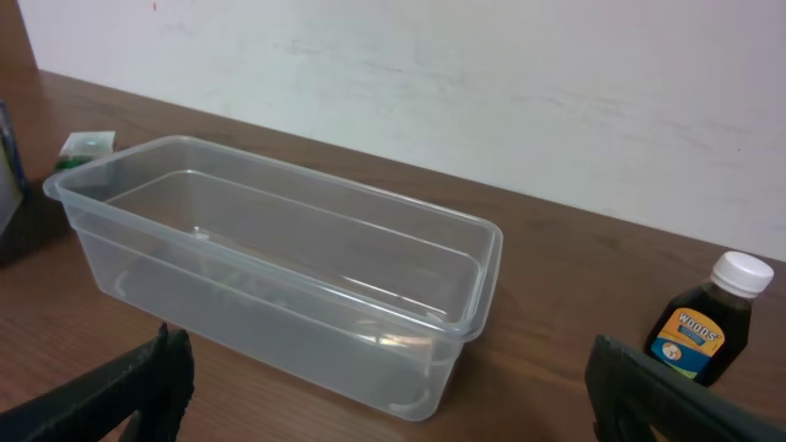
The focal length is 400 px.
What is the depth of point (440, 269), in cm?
34.7
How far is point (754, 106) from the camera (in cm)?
45.5
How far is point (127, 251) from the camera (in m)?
0.289
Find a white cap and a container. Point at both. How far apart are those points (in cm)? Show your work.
White cap: pixel (743, 274), depth ≈ 26.7 cm
Container: pixel (334, 249), depth ≈ 37.2 cm
Gap in the image plane ≈ 29.0 cm
Depth gap = 37.2 - 26.7 = 10.5 cm
Distance = √(gap in the image plane² + depth gap²) = √(29.0² + 10.5²) = 30.8 cm
